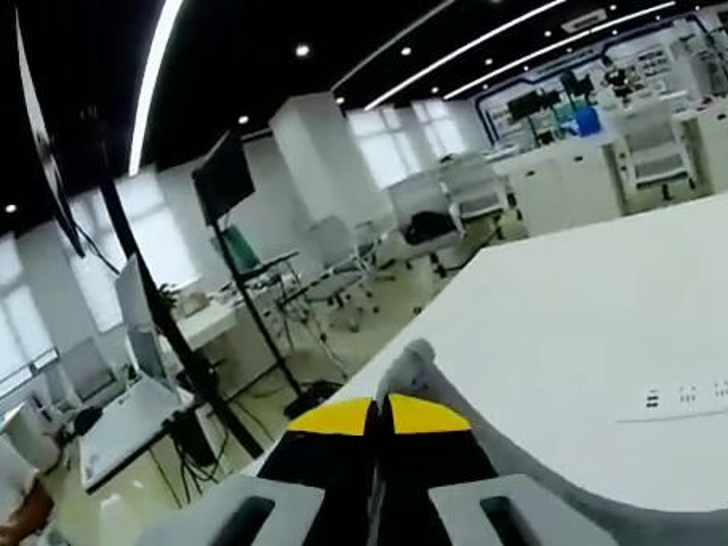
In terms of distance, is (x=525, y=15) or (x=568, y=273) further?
(x=525, y=15)

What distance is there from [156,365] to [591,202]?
258.2cm

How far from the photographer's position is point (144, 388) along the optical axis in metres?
0.585

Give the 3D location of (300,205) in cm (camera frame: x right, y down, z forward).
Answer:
(-96.1, -100.0, 496.8)

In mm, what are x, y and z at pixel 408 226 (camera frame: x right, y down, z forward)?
(346, -356, 2587)

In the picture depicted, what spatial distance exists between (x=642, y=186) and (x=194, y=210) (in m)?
4.982

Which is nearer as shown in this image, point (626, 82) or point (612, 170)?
point (612, 170)

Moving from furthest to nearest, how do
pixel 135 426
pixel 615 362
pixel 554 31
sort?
1. pixel 554 31
2. pixel 135 426
3. pixel 615 362

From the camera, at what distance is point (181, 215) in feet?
13.532

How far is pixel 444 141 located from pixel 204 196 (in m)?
4.443

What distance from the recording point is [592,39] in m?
3.854

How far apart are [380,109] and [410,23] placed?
2.188 meters

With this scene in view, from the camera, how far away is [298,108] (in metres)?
4.021

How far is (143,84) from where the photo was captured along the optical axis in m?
1.946

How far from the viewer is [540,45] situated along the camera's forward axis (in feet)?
13.916

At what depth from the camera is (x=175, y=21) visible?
4.818 feet

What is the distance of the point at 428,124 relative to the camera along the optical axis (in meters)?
5.186

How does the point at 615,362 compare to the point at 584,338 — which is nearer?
the point at 615,362

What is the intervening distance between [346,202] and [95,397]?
148.84 inches

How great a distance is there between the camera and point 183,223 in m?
4.119

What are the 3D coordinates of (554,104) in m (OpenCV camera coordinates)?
(3.086, -2.655, 4.364)

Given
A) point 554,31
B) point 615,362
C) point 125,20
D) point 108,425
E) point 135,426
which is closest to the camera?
point 615,362

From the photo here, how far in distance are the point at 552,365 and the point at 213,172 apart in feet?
5.796
